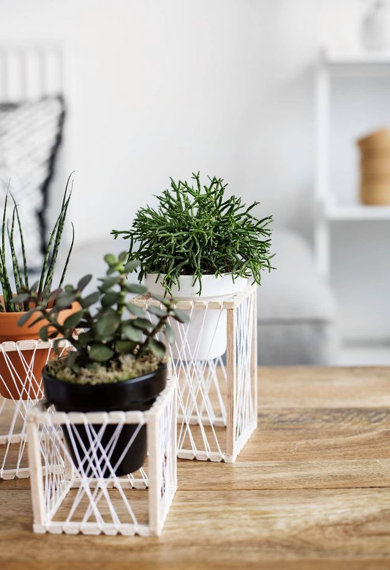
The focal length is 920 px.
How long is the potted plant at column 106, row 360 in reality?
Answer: 0.196 metres
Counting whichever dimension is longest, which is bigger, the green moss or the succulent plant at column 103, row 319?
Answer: the succulent plant
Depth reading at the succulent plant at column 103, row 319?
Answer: 0.817 metres
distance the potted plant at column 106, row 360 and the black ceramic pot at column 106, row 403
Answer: 0.043 metres
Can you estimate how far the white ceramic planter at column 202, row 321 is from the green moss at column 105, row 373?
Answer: 0.205 metres
